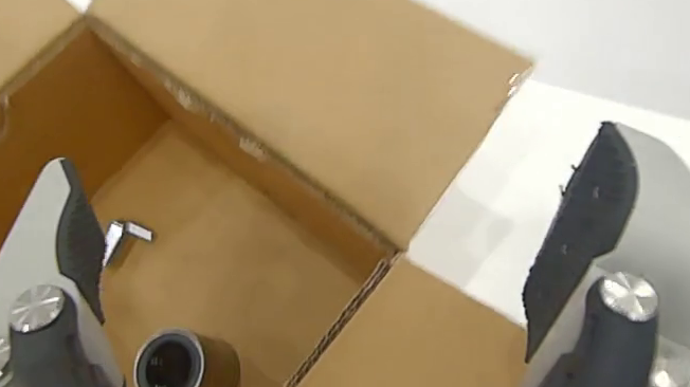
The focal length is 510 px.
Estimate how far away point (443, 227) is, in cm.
42.1
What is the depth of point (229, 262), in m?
0.429
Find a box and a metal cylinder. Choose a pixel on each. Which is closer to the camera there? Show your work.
Box: at (243, 96), depth: about 30.6 cm
Metal cylinder: at (182, 368), depth: about 34.7 cm
Comparison: 30.6 < 34.7
Closer to the camera: box
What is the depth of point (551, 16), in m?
1.274
